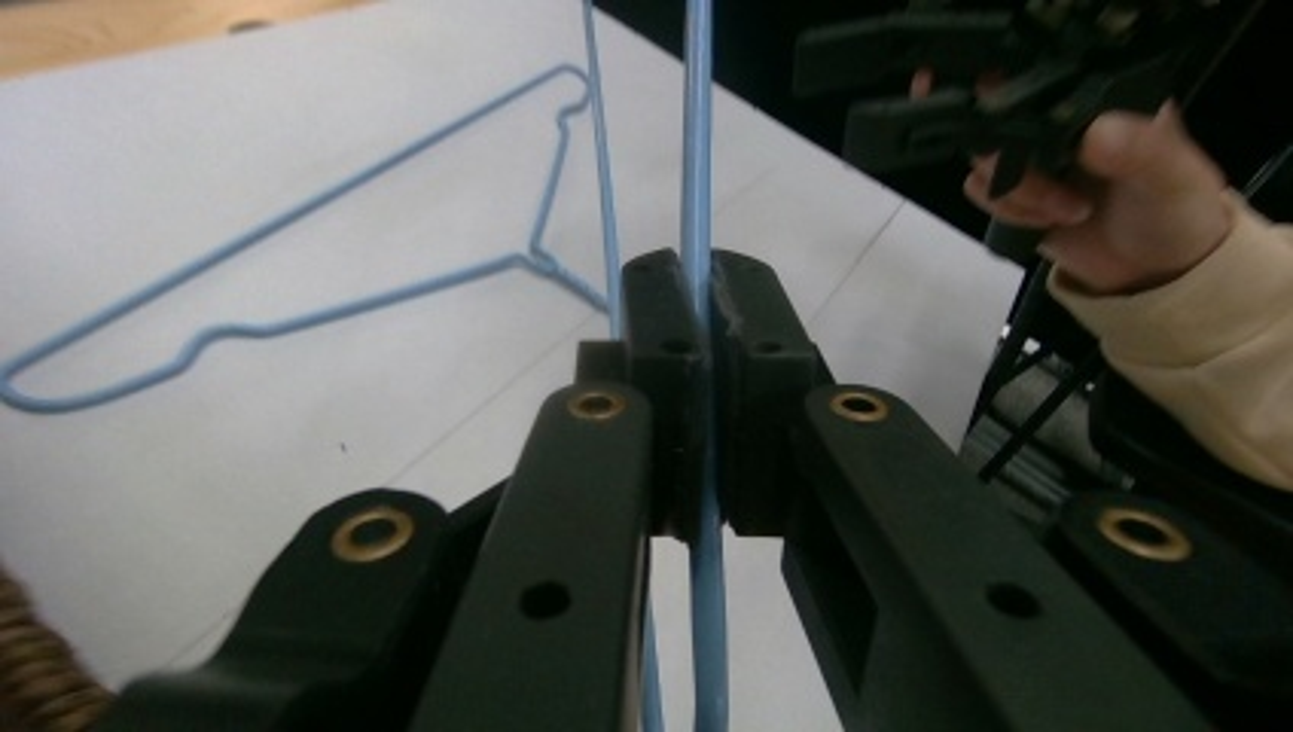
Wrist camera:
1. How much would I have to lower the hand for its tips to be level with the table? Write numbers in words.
seventeen centimetres
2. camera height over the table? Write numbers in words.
twenty-five centimetres
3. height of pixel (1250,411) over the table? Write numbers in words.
nine centimetres
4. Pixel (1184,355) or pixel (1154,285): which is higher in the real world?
pixel (1154,285)
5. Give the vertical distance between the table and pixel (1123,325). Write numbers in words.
ten centimetres
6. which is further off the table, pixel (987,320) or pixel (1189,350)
pixel (1189,350)
